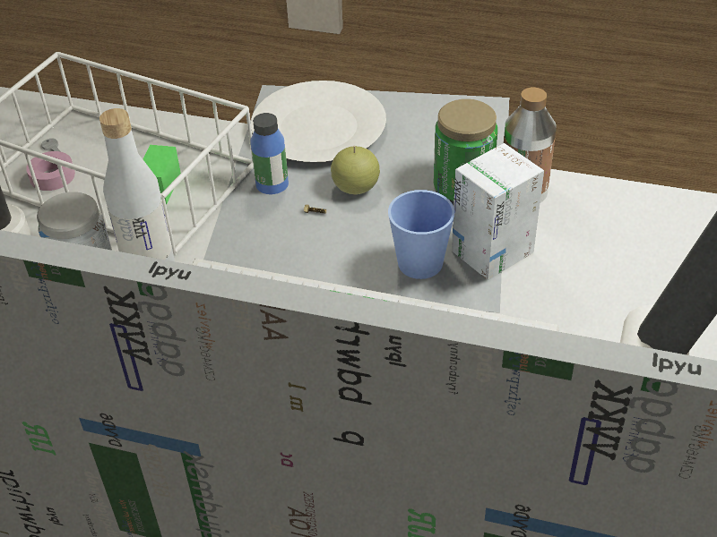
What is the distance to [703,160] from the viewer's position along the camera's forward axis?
246.6 centimetres

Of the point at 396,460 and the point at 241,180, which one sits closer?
the point at 396,460

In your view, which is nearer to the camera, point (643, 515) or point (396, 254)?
point (643, 515)

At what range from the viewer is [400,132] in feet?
4.652

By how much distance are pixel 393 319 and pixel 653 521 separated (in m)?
0.205

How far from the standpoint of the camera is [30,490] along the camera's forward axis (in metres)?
0.807

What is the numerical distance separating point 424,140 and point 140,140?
1.280 feet

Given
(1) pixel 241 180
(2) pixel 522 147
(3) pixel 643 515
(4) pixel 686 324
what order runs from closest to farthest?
(3) pixel 643 515 → (4) pixel 686 324 → (2) pixel 522 147 → (1) pixel 241 180

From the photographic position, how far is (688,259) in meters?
0.853

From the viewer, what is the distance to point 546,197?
131.2 centimetres

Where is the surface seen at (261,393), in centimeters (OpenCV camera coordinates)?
(-5.9, 7.6, 63.2)

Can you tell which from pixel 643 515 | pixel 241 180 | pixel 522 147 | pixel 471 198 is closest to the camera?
pixel 643 515

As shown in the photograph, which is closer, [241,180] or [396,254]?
[396,254]

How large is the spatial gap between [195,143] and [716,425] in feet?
3.230

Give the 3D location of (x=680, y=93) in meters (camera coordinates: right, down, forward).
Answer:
(0.830, -0.451, 2.662)

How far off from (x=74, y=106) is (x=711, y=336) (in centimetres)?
91.2

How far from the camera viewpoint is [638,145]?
2.514 metres

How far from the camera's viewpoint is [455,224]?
3.971 ft

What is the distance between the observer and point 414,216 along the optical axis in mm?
1220

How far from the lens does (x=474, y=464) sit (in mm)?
623

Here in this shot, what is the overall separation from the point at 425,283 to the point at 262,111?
390 mm

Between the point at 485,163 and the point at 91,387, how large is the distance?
0.610m

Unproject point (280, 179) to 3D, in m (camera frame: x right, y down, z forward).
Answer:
(-0.099, -0.114, 1.320)
